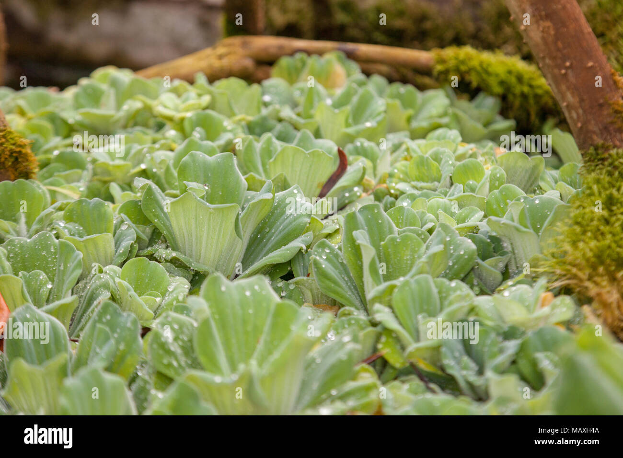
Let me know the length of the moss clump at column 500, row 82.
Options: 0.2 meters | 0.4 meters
0.2 meters
